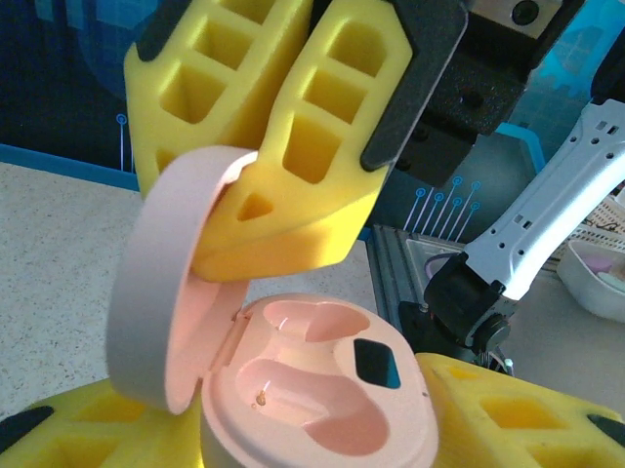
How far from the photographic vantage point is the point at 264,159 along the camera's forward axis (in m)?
0.07

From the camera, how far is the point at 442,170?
121 millimetres

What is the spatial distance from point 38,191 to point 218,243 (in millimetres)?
639

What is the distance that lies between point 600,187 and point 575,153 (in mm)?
37

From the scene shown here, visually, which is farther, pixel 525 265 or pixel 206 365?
pixel 525 265

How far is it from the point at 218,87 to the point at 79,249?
50.3cm

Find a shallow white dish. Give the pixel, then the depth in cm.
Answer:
(596, 278), 63.0 cm

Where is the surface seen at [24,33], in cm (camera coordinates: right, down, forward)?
(-43.1, -30.0, 56.5)

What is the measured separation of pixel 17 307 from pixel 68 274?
0.06 m

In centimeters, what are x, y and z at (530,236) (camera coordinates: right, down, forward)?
(20.5, 0.3, 35.4)

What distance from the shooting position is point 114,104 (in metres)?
0.62

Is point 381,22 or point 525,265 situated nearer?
point 381,22

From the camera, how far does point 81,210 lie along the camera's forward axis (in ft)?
1.81

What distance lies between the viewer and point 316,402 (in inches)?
2.55

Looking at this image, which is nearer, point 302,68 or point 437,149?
point 302,68

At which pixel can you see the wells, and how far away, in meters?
(312, 374), 0.066 meters

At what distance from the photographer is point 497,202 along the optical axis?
0.69 m

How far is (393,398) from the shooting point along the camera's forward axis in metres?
0.06

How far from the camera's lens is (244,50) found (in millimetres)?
75
